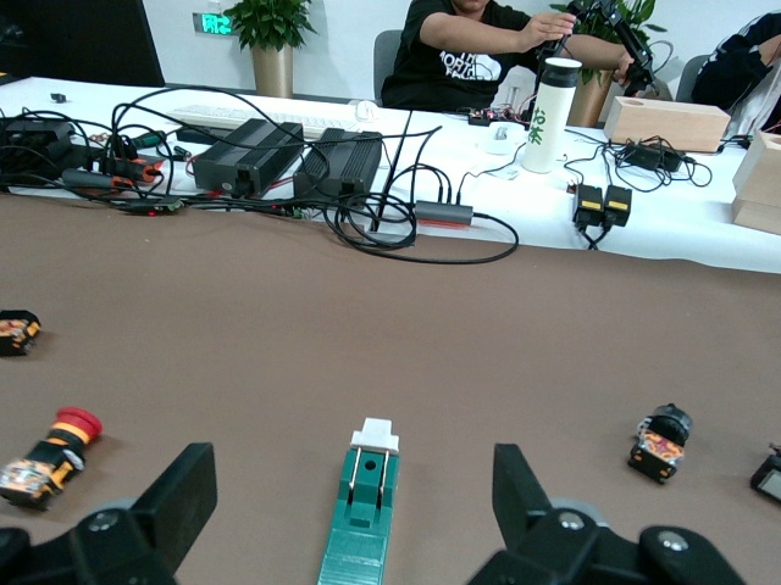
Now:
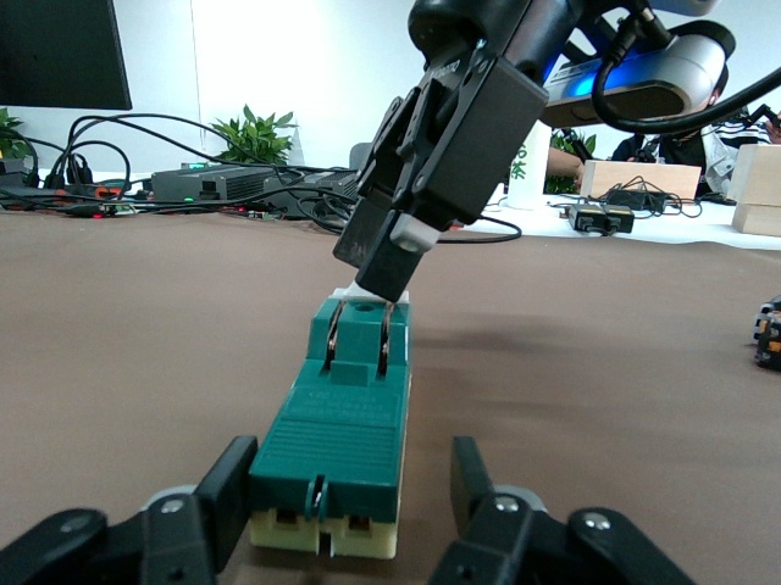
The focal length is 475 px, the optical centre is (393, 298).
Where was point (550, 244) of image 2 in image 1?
[539, 263]
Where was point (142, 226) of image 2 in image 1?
[192, 231]
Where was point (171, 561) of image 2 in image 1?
on the gripper
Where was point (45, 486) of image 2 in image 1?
[211, 565]
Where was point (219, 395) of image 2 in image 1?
[285, 488]
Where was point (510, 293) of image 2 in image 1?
[485, 356]
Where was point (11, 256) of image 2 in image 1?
[108, 296]
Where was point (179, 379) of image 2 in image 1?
[260, 470]
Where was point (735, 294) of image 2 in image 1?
[662, 358]
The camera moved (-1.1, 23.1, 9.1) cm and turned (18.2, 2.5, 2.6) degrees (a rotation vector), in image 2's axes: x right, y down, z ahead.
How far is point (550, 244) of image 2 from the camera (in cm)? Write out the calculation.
In image 1: (539, 263)
Lens distortion: small
Without the rotation = (539, 263) rotated by (-18.2, -2.5, -2.6) degrees = (522, 409)
Parallax in y = 409 - 244 = 165 px
Pixels from centre = 409 - 298 = 111 px
Depth = (focal length * move down - pixels from centre * move ahead) / parallax = (475 * 23.1 - 111 * 9.1) / 165 = (10972.5 - 1010.1) / 165 = 9962.4 / 165 = 60.4 cm
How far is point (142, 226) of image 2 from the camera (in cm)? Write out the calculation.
In image 1: (192, 231)
Lens distortion: small
Without the rotation = (192, 231) rotated by (-18.2, -2.5, -2.6) degrees = (166, 393)
Parallax in y = 393 - 226 = 167 px
Pixels from centre = 393 - 298 = 95 px
Depth = (focal length * move down - pixels from centre * move ahead) / parallax = (475 * 23.1 - 95 * 9.1) / 167 = (10972.5 - 864.5) / 167 = 10108 / 167 = 60.5 cm
